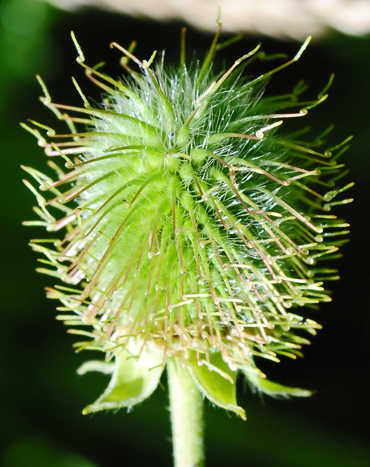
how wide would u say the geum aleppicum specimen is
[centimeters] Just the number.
1.8
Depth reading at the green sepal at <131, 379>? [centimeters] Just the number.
4.0
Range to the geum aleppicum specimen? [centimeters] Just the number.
3.8
